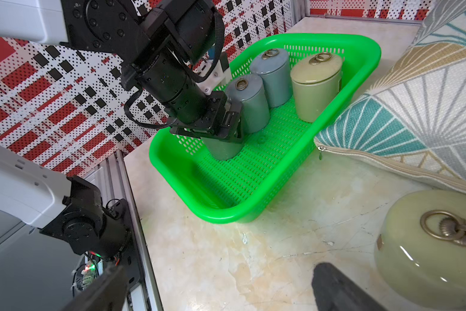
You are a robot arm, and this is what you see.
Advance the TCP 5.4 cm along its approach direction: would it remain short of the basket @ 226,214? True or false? True
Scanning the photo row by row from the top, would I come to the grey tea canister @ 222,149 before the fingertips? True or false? True
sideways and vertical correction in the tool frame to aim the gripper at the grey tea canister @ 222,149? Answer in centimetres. Right: 1.0 cm and down: 6.3 cm
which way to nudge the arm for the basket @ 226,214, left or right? Right
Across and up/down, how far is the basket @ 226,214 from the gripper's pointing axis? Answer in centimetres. Right: 1.2 cm and down: 6.9 cm
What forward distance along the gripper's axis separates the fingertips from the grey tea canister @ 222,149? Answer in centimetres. 30.6 cm
